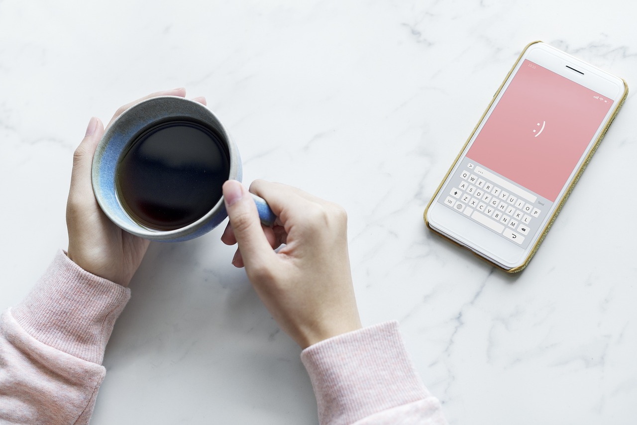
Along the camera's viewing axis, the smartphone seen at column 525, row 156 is 0.486 metres out.
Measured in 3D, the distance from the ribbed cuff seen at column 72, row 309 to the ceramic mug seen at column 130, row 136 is 0.116 metres.
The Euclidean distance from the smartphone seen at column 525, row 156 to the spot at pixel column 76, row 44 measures 0.328 metres.
